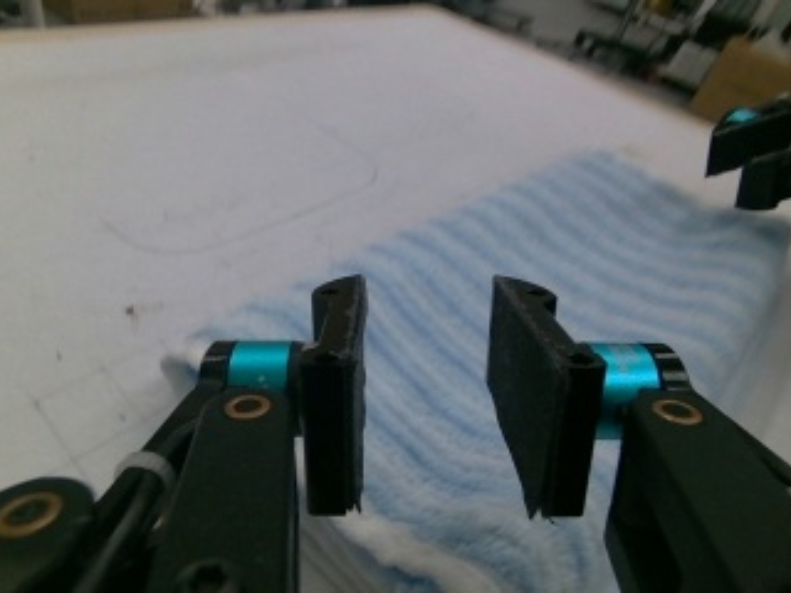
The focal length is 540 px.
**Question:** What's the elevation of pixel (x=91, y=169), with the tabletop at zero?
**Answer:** 0.0 centimetres

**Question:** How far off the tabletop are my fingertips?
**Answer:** 6.4 centimetres

